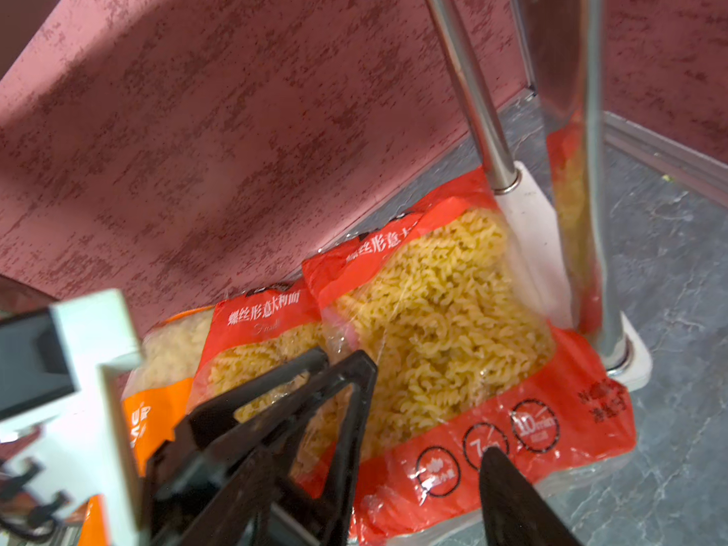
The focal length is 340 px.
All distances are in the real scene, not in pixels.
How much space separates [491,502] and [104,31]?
1.509ft

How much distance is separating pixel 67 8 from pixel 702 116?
0.58 metres

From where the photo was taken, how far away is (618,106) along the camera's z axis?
397mm

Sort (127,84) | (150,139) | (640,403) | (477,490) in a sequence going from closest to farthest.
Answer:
(477,490) → (640,403) → (127,84) → (150,139)

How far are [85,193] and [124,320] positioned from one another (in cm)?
38.8

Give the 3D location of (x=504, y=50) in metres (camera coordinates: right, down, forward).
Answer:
(0.184, -0.272, 0.444)

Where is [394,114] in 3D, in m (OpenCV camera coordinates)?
(0.041, -0.197, 0.455)

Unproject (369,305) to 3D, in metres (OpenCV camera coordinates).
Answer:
(0.004, 0.020, 0.226)

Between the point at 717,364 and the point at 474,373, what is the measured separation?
0.17m

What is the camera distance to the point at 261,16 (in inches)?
14.06

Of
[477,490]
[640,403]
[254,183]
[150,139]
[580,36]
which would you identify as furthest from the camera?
[254,183]

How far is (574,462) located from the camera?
153 millimetres

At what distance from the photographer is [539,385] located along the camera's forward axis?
0.17m

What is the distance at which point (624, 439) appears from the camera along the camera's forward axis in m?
0.15

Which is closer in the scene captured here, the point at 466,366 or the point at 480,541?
the point at 466,366

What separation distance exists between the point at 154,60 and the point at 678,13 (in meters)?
0.48

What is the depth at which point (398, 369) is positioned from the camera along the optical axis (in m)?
0.20

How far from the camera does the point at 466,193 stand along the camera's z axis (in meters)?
0.24

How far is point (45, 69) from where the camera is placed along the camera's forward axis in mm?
337

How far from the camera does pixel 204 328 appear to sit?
0.38m

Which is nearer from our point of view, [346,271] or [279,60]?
[346,271]

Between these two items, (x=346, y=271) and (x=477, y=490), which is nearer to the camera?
(x=477, y=490)

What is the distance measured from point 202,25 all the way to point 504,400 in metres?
0.42
